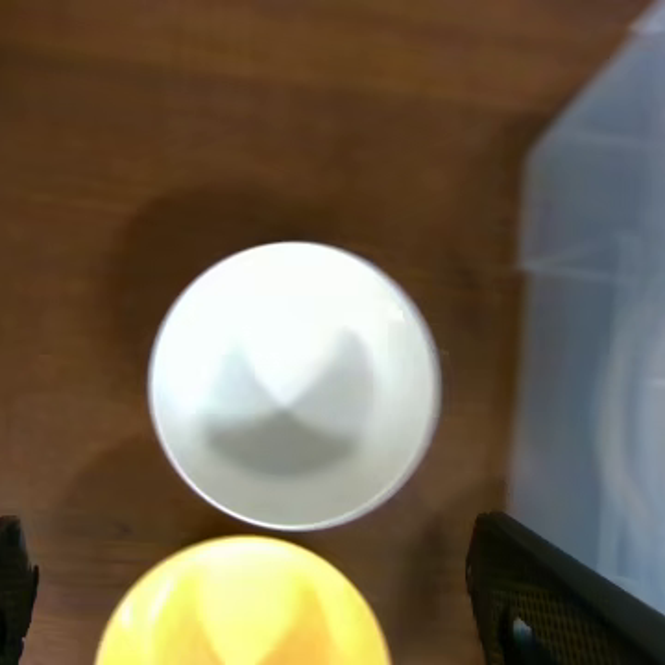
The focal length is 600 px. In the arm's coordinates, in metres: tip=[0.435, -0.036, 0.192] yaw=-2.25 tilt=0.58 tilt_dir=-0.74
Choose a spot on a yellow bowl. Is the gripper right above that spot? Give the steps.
Yellow bowl: at (244, 601)
Going straight down, the gripper lands at: (240, 453)
Error right in the image ≈ 0.003 m
Error up in the image ≈ -0.069 m
Image right, in the arm's axes = (cos(yaw), sin(yaw)) = (cos(-2.25), sin(-2.25)) = (-0.628, -0.778)
Image up, in the arm's axes = (-sin(yaw), cos(yaw)) = (0.778, -0.628)
Move = error right × image right + error up × image up = 0.003 × (-0.628, -0.778) + (-0.069) × (0.778, -0.628) = (-0.056, 0.041) m
Goal = tip + move = (0.435, -0.036) + (-0.056, 0.041) = (0.379, 0.005) m
Distance to move = √((-0.056)² + 0.041²) = 0.069 m
Lined up (within 0.02 m)? 0.069 ≥ 0.02, so no
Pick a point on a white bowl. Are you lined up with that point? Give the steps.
White bowl: at (294, 370)
Going straight down, the gripper lands at: (240, 453)
Error right in the image ≈ 0.027 m
Error up in the image ≈ 0.041 m
Image right, in the arm's axes = (cos(yaw), sin(yaw)) = (cos(-2.25), sin(-2.25)) = (-0.628, -0.778)
Image up, in the arm's axes = (-sin(yaw), cos(yaw)) = (0.778, -0.628)
Move = error right × image right + error up × image up = 0.027 × (-0.628, -0.778) + 0.041 × (0.778, -0.628) = (0.015, -0.047) m
Goal = tip + move = (0.435, -0.036) + (0.015, -0.047) = (0.450, -0.083) m
Distance to move = √(0.015² + (-0.047)²) = 0.049 m
Lined up (within 0.02 m)? 0.049 ≥ 0.02, so no
